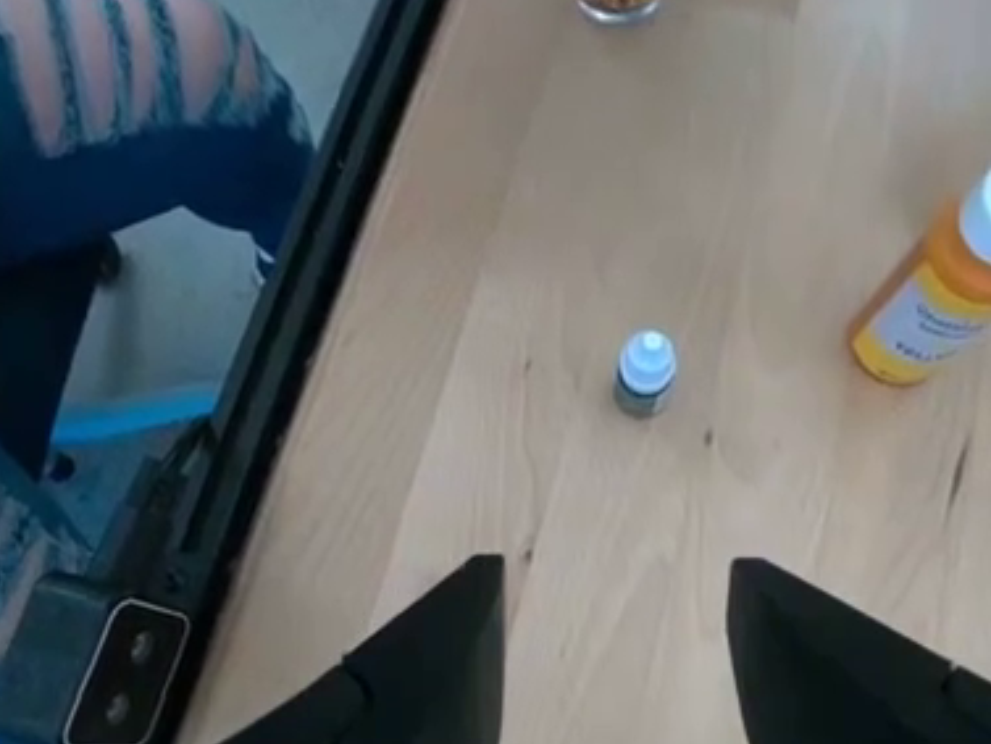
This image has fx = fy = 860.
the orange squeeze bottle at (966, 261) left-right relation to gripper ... right
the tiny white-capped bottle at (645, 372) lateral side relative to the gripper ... right
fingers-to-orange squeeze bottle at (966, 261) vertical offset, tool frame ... up by 0.022 m
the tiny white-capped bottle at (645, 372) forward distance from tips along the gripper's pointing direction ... 0.168 m
